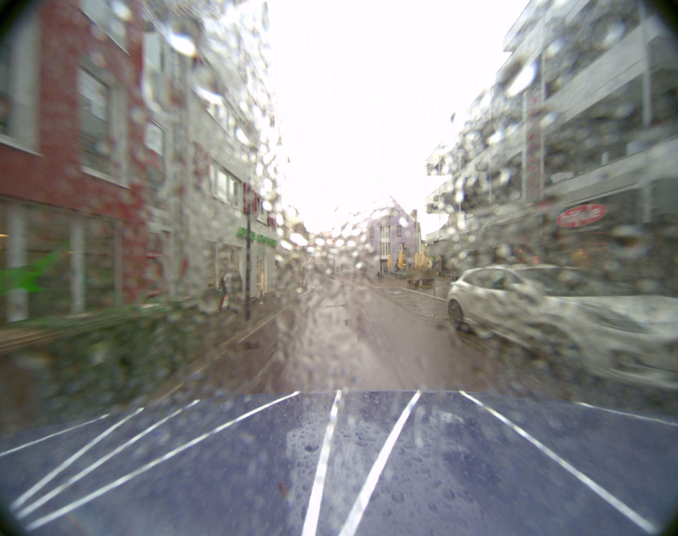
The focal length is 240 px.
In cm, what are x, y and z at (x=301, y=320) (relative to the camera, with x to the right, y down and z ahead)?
(-126, 164, 776)

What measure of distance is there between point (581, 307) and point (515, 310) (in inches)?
29.3

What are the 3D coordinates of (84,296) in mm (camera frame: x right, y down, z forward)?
(-4611, 460, 4289)

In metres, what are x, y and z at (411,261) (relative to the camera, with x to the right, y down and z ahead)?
(12.66, -1.56, 42.09)

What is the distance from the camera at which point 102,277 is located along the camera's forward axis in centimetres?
466

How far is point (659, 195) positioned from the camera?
5717mm

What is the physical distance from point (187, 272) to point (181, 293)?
587mm

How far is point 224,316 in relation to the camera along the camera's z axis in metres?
7.01

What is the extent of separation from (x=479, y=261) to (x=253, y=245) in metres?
15.8

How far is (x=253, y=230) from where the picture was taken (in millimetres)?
11026

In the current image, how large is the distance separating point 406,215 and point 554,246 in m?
28.7

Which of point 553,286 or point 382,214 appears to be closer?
point 553,286

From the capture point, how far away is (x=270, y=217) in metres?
13.0

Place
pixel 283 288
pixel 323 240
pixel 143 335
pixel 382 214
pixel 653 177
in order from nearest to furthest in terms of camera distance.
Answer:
pixel 143 335 → pixel 653 177 → pixel 283 288 → pixel 382 214 → pixel 323 240

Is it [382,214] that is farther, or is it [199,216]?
[382,214]

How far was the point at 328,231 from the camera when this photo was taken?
7529cm

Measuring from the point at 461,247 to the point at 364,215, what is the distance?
27014mm

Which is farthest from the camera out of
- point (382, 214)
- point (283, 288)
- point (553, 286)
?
point (382, 214)

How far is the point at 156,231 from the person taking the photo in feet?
19.4

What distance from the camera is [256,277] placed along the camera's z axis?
11293 millimetres

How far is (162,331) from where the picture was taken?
3093 millimetres

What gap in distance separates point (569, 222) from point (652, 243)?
10.9 feet

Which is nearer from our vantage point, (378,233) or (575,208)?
(575,208)
